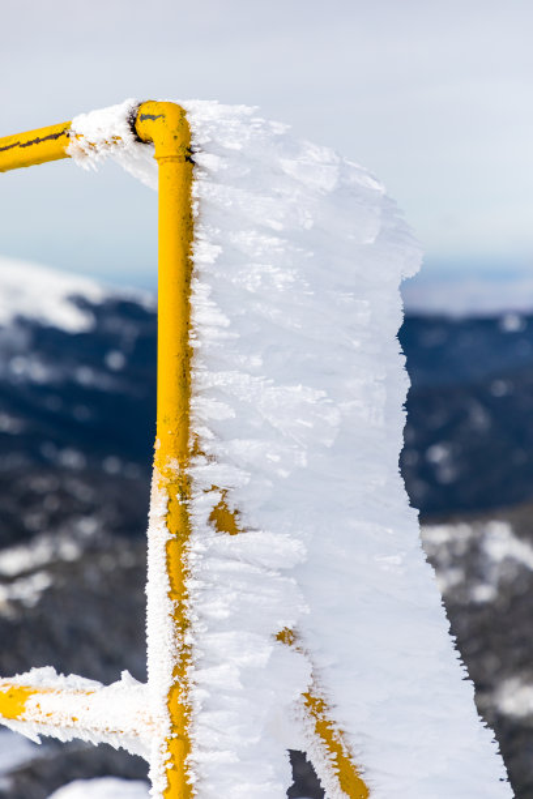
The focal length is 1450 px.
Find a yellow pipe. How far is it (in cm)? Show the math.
Location: (173, 400)
Opposite edges: (167, 107), (183, 797)
Size in pixels = sqrt((183 - 167)^2 + (797 - 107)^2) = 690 px
Physical size: about 93.0 cm
Depth = focal length * physical size / size in pixels = 1450 * 93.0 / 690 = 195.4 cm
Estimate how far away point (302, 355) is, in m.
1.98
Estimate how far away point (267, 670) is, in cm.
195.6
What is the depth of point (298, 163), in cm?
197.5
